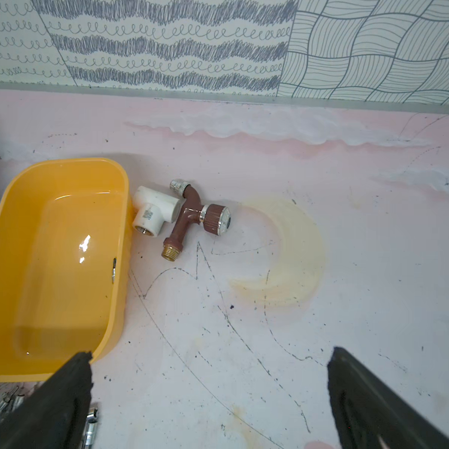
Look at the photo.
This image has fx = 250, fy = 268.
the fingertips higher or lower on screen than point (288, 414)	higher
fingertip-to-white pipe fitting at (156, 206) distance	10.5 inches
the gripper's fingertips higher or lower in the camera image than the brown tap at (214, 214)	lower
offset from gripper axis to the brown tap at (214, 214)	right 0.3 inches, down 2.2 inches
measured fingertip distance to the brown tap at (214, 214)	9.6 inches
